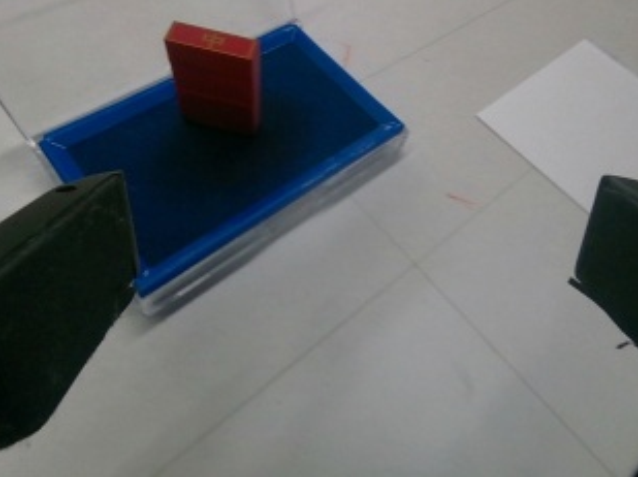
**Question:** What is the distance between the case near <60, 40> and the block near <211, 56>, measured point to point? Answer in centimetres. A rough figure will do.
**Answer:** 12 cm

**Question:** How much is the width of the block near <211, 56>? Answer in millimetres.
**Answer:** 33 mm

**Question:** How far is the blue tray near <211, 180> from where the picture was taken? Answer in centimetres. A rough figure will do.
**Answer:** 18 cm

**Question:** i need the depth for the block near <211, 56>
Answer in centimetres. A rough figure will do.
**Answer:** 16 cm

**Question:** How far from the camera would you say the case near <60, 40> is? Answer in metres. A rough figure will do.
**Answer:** 0.23 m

